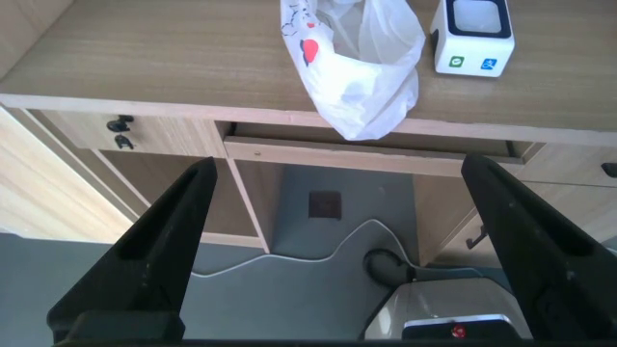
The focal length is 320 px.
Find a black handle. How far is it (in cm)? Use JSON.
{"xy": [472, 242], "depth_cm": 77.8}
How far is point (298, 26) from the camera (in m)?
0.369
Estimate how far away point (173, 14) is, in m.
0.572
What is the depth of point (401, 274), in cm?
103.5
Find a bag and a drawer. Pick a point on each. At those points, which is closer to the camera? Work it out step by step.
Bag: at (354, 39), depth ≈ 48.9 cm
Drawer: at (159, 135), depth ≈ 54.8 cm
Depths: 48.9 < 54.8
Closer to the camera: bag
